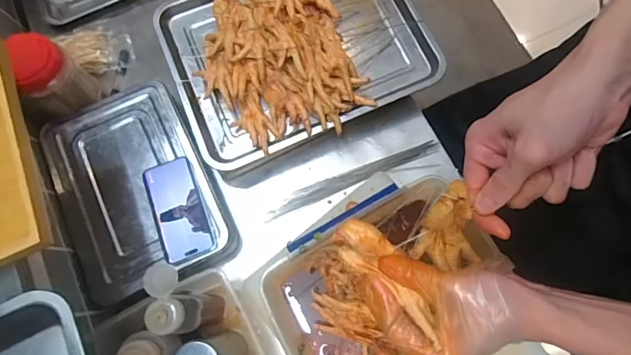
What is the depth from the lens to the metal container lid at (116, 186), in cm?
65.0
